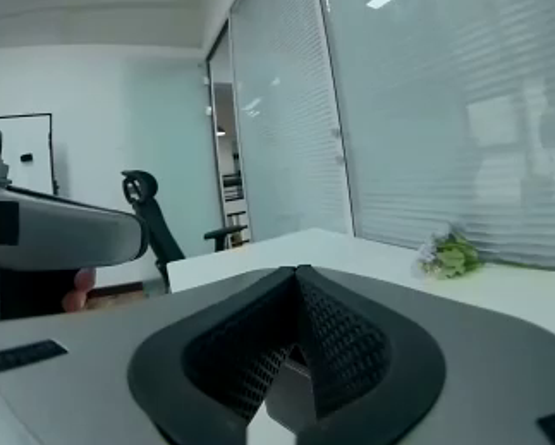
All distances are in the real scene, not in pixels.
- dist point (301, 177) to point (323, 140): 0.25 m
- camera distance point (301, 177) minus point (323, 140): 0.21 m
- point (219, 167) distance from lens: 2.59 m
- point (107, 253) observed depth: 0.11 m
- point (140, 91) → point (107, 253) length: 2.71 m
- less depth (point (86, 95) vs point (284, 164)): Point (284, 164)
